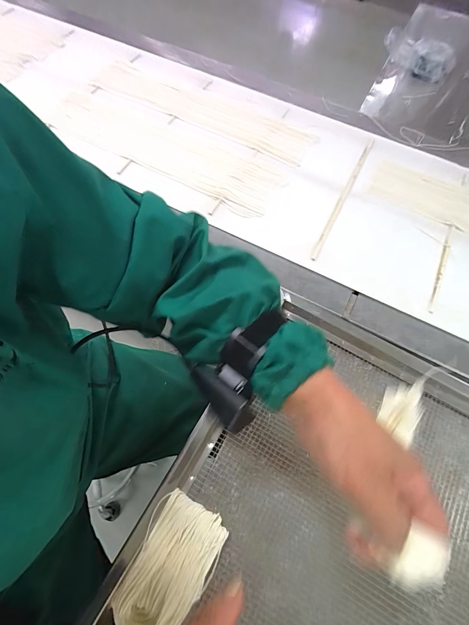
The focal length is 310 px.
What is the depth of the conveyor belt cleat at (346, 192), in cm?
59.9
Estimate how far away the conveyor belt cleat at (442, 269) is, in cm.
53.6
